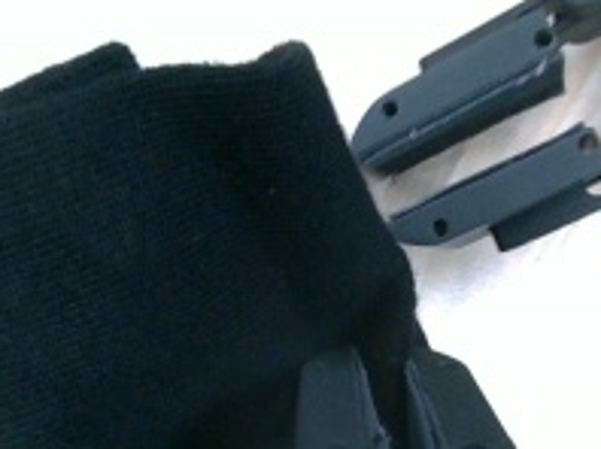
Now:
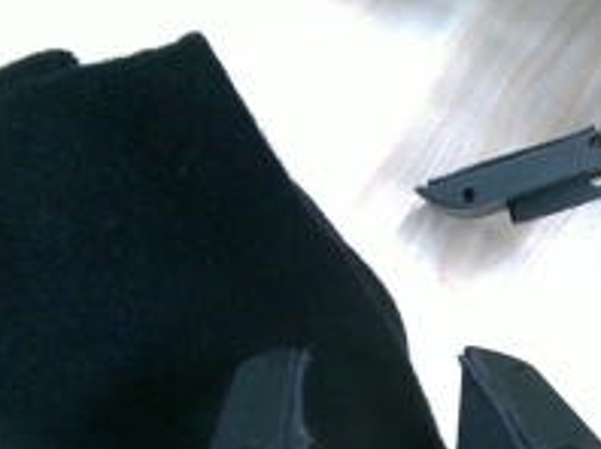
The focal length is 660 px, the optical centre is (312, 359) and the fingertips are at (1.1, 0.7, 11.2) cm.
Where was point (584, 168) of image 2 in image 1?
[578, 176]
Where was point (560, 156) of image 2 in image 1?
[544, 166]
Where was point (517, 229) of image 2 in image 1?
[507, 256]
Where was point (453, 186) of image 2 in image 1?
[421, 218]
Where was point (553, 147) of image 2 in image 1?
[535, 155]
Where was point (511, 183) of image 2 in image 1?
[490, 207]
